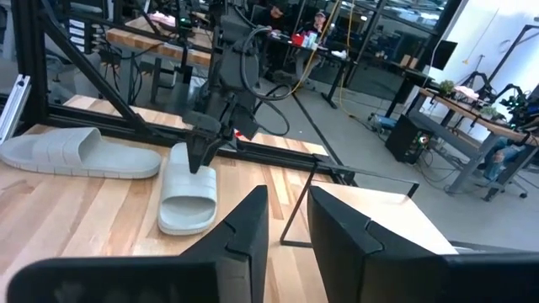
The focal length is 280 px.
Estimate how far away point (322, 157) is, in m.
0.815
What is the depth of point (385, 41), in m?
4.653
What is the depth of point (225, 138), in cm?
50.8
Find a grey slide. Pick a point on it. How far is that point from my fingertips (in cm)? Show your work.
Where the fingertips would meet: at (294, 195), depth ≈ 10.9 cm
Grey slide: at (70, 151), depth ≈ 46.8 cm
Forward = object depth - fingertip depth = 46.8 - 10.9 = 35.9 cm
Right of the fingertips ≈ -35.1 cm
Down from the fingertips ≈ -1.3 cm
Total distance = sqrt(forward^2 + right^2 + down^2) = sqrt(35.9^2 + (-35.1)^2 + (-1.3)^2) = 50.2 cm
